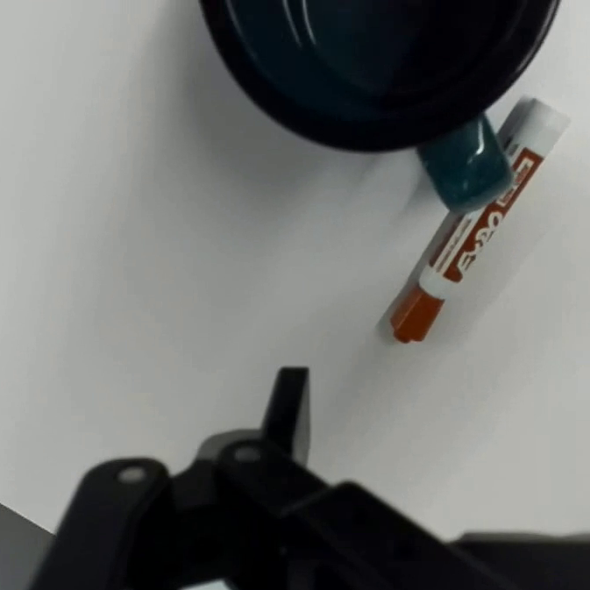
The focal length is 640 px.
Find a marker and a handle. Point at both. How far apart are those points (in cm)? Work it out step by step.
Marker: at (473, 250), depth ≈ 27.7 cm
Handle: at (466, 172), depth ≈ 20.2 cm
Offset across the image ≈ 2.3 cm
Depth offset = 27.7 − 20.2 = 7.5 cm
Distance = √(offset across the image² + depth offset²) = √(2.3² + 7.5²) = 7.8 cm
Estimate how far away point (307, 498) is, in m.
0.096
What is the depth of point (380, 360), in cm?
31.6
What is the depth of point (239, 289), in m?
0.313
